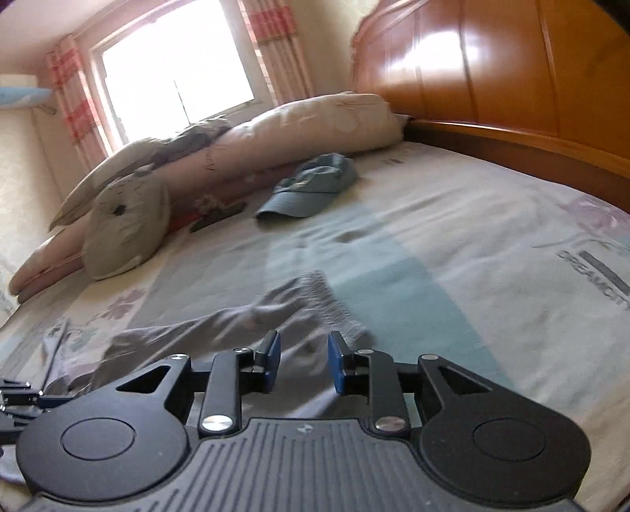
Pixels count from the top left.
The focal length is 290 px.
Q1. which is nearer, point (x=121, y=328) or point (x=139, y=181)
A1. Point (x=121, y=328).

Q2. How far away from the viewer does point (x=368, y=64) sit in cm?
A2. 111.5 centimetres.

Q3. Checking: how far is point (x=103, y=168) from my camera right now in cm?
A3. 86.2 centimetres.

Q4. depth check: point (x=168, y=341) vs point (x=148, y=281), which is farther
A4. Point (x=148, y=281).

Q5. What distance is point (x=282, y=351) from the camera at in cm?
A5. 23.0 centimetres.

